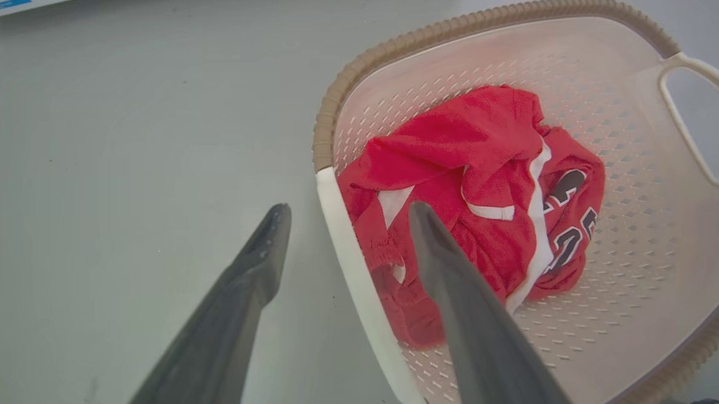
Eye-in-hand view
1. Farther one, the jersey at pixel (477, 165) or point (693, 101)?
point (693, 101)
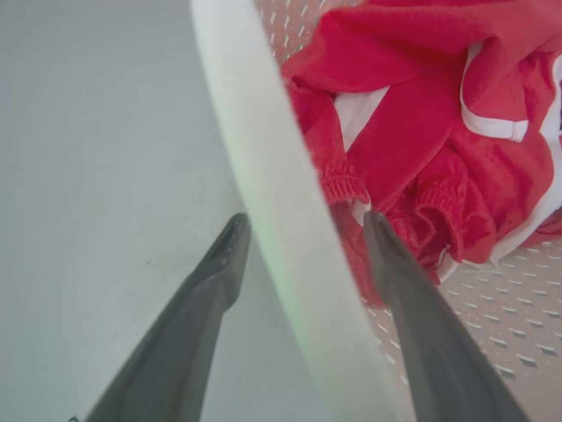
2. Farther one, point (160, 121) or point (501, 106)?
point (160, 121)
